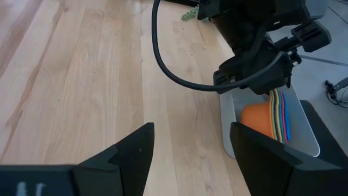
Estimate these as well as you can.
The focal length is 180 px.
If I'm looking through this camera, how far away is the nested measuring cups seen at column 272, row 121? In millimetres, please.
307 mm

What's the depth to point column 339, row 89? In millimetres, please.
2066 mm

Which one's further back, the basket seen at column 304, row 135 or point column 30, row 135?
the basket seen at column 304, row 135

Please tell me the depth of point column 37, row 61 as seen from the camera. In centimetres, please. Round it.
33 cm

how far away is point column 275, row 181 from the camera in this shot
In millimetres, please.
65 mm

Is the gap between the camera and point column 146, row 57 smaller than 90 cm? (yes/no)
yes

